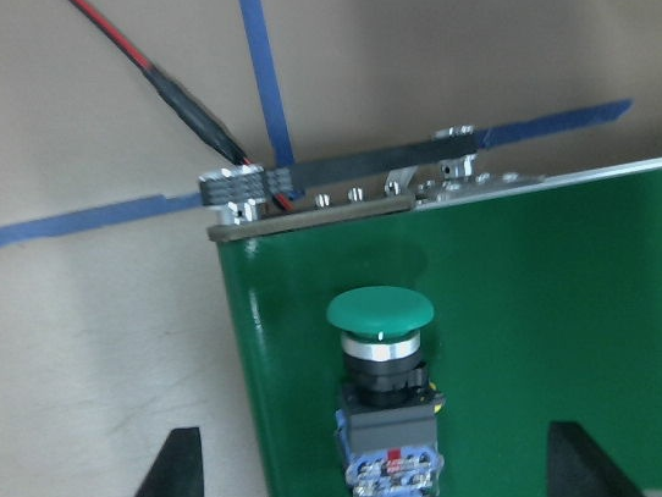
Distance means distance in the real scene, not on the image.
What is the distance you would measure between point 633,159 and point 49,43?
0.303 m

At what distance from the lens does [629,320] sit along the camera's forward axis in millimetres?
243

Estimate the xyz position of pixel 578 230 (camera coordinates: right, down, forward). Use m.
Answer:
(0.101, -0.008, 0.233)

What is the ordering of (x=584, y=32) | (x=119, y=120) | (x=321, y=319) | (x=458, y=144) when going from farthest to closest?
(x=584, y=32) → (x=119, y=120) → (x=458, y=144) → (x=321, y=319)

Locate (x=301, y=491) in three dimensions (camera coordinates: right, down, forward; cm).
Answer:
(-1.2, 10.0, 23.6)

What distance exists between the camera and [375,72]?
0.282m

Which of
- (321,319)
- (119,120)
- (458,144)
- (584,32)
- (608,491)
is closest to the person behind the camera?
(608,491)

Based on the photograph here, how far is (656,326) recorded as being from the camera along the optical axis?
9.63 inches

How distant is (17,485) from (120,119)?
19.7 centimetres

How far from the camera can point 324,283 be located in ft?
0.731

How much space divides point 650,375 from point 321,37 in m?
0.216

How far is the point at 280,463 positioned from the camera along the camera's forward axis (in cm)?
23.3

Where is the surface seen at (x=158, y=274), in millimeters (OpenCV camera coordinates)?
(-87, 13, 286)

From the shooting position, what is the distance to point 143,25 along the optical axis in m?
0.265

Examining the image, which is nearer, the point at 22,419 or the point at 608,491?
the point at 608,491

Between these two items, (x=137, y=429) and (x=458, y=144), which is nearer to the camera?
(x=458, y=144)

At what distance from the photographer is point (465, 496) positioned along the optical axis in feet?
0.805

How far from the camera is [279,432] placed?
0.757 feet

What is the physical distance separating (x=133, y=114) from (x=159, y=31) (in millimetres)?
41

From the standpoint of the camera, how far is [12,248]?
275 millimetres

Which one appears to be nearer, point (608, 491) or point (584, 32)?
point (608, 491)

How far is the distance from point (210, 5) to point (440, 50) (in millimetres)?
115

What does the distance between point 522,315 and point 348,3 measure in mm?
169
